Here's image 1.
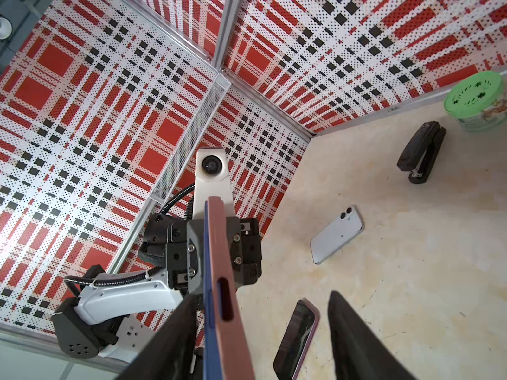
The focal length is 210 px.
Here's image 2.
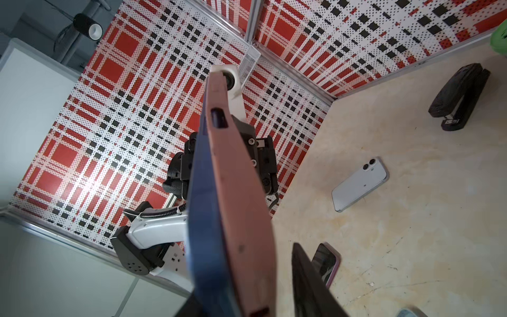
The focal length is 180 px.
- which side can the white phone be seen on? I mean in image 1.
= right
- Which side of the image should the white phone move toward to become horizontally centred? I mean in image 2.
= left
